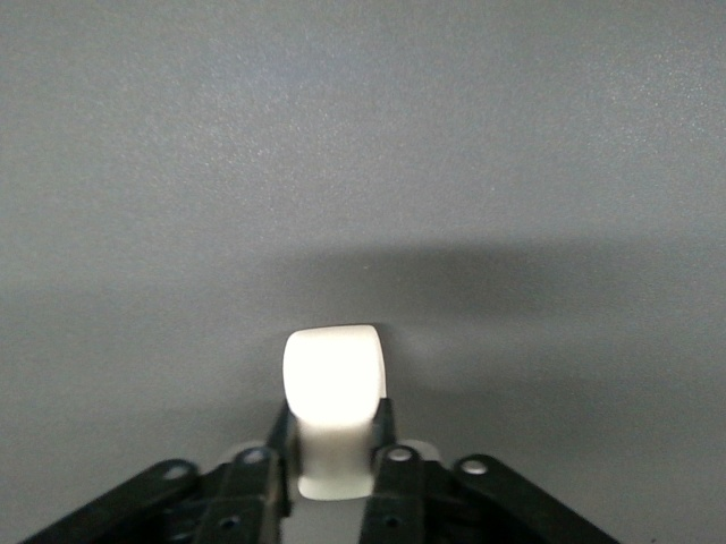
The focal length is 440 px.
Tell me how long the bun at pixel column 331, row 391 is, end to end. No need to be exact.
0.06m

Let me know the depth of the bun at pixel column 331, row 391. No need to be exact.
0.14m

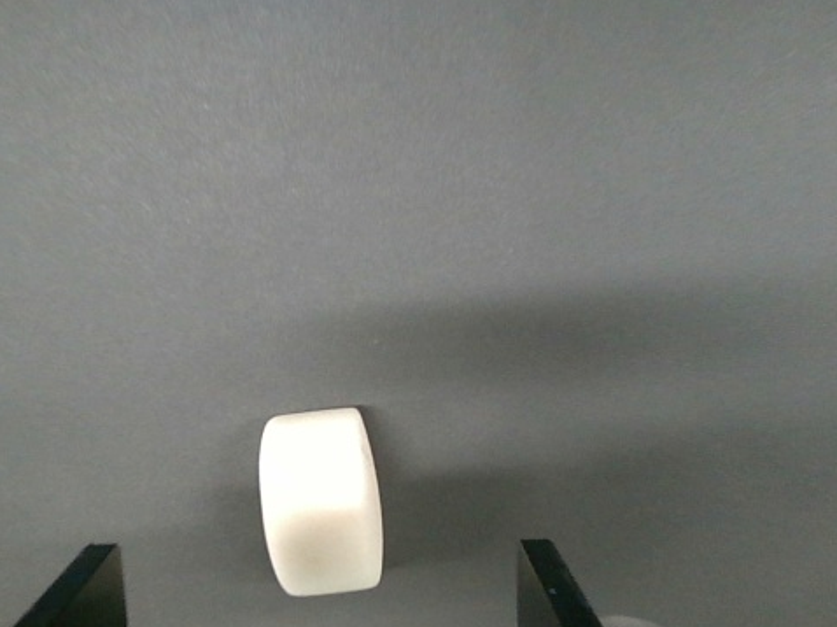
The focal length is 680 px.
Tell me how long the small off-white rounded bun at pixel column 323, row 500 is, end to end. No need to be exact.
0.06m

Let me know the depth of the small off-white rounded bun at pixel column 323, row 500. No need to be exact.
0.21m

